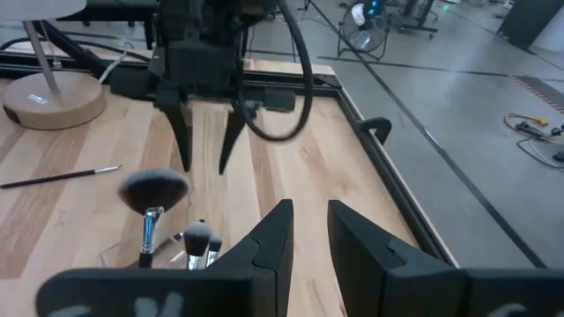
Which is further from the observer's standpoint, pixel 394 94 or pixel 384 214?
pixel 394 94

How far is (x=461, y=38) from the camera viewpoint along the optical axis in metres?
4.439

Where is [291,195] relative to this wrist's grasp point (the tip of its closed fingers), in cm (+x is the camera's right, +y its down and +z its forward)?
(0.2, 3.7, 33.5)

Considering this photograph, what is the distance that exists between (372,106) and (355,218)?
256.2 centimetres

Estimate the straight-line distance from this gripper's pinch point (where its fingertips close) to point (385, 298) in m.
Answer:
0.053

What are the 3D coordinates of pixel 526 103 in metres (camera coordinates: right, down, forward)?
(2.677, -0.622, 3.117)

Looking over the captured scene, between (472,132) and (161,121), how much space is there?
8.874 ft

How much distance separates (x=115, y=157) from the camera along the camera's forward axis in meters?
0.439

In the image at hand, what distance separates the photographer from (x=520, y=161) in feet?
7.409

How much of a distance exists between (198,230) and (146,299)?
0.736ft

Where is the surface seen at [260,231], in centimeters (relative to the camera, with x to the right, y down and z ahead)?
(-0.6, 1.9, 7.8)

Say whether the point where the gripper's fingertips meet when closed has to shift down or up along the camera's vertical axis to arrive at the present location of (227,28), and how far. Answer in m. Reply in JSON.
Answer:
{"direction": "up", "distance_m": 0.134}

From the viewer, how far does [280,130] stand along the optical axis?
1.852 ft

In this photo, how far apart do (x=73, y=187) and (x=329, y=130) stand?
1.459 ft

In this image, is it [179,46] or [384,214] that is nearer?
[179,46]

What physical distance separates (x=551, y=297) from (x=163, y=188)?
27.1cm

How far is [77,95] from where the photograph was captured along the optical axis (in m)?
0.482

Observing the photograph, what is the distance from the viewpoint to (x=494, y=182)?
2.004 metres

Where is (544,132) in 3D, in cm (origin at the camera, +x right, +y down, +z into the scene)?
(244.6, -25.7, 265.7)

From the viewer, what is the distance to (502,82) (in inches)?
136.65

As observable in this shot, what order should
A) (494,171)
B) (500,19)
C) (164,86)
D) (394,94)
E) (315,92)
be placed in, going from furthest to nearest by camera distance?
(500,19) → (394,94) → (494,171) → (315,92) → (164,86)

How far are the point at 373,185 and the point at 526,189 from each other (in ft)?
7.163

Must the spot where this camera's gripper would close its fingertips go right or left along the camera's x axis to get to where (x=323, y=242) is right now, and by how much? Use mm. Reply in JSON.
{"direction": "right", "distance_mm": 45}

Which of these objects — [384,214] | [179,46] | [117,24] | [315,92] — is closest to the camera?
[179,46]

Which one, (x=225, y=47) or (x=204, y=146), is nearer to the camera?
(x=225, y=47)

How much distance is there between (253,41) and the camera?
303.0cm

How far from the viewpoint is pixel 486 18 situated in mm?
4804
